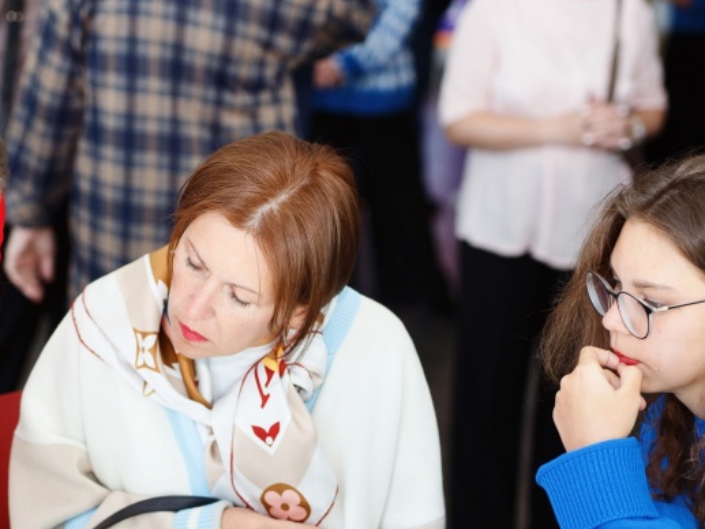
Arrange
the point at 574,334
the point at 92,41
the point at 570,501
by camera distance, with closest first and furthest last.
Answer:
the point at 570,501 → the point at 574,334 → the point at 92,41

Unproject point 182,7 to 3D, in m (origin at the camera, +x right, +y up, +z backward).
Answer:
(-0.32, 0.48, -2.71)

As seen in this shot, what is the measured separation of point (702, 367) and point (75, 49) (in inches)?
62.1

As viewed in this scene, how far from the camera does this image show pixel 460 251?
323 centimetres

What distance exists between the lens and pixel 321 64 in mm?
4314

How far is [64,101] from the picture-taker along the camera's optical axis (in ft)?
9.35

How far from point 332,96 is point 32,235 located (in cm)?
182

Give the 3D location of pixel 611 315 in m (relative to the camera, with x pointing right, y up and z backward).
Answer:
(0.29, -0.06, -1.66)

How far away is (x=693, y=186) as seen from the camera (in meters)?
1.66

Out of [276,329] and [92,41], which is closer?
[276,329]

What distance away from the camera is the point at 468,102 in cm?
312

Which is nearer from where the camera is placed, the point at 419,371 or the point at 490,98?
the point at 419,371

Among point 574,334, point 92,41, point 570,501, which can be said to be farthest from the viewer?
point 92,41

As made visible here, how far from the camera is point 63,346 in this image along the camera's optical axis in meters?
1.90

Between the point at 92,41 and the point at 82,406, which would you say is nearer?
the point at 82,406

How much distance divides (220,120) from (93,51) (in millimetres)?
277

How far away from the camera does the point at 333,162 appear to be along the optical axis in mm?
1906

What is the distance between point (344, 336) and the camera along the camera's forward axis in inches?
76.2

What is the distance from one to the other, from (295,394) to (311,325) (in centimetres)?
9

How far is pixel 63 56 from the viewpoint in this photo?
2813mm

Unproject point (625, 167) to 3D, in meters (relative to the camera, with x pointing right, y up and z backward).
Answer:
(0.57, 0.20, -3.12)

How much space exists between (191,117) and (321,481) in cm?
107

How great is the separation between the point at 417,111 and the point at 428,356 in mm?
902
